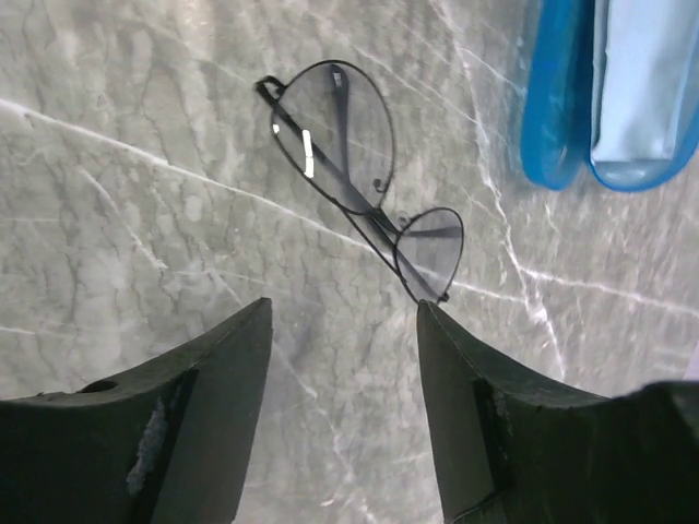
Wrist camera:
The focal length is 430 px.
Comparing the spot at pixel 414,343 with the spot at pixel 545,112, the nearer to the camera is the spot at pixel 545,112.
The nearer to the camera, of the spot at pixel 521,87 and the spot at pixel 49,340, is the spot at pixel 49,340.
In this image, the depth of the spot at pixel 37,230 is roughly 0.145 m.
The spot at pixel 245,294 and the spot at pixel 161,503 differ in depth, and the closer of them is the spot at pixel 161,503.
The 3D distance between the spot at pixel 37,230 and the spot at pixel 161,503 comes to 0.117 m.
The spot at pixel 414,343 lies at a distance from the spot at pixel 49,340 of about 0.174 m.
